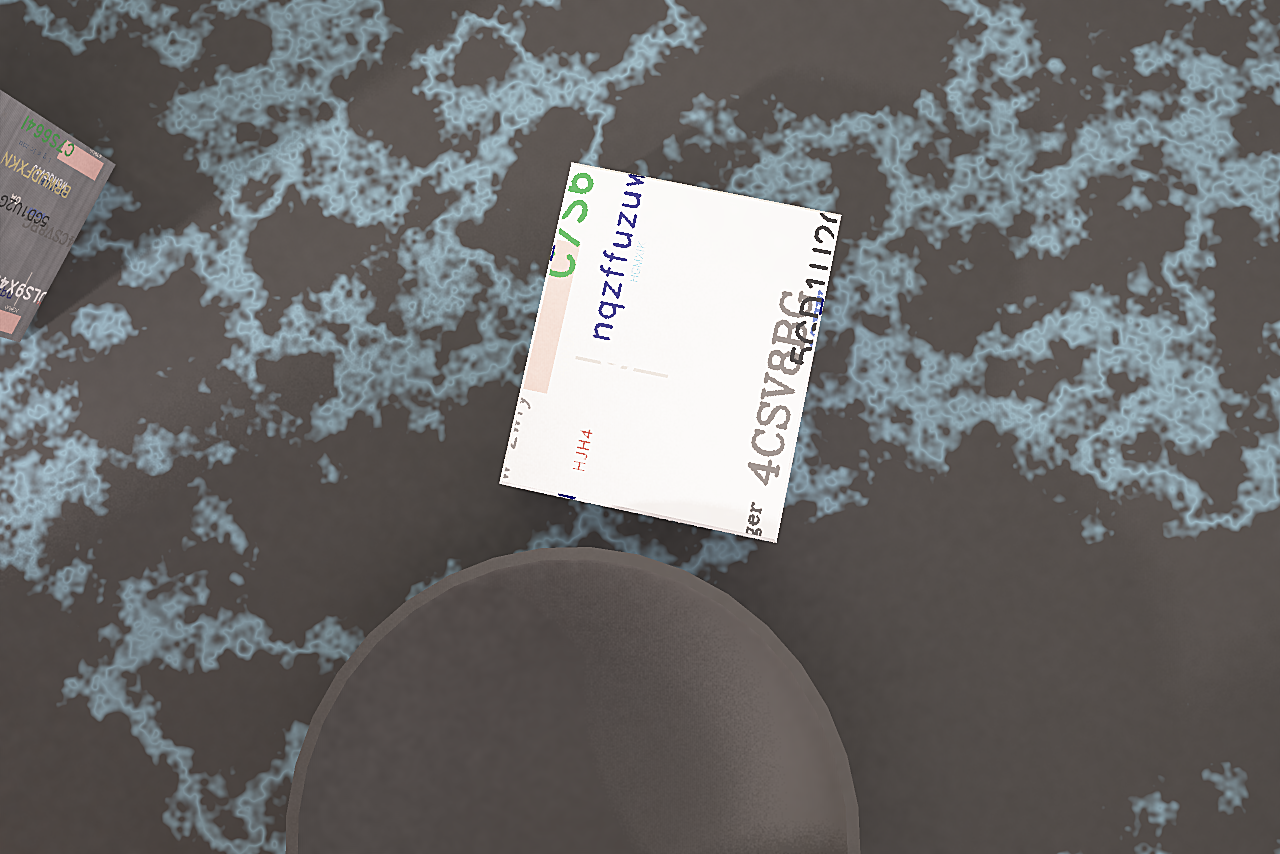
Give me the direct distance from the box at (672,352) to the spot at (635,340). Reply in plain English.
From the box at (672,352) to the spot at (635,340) it is 10 mm.
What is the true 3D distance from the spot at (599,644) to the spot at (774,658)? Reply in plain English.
The estimated distance from the spot at (774,658) to the spot at (599,644) is 52 mm.
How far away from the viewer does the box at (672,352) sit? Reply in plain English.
The scene depth at the box at (672,352) is 254 mm.
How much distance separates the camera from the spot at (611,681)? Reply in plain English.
Along the camera's viewing axis, the spot at (611,681) is 269 mm out.
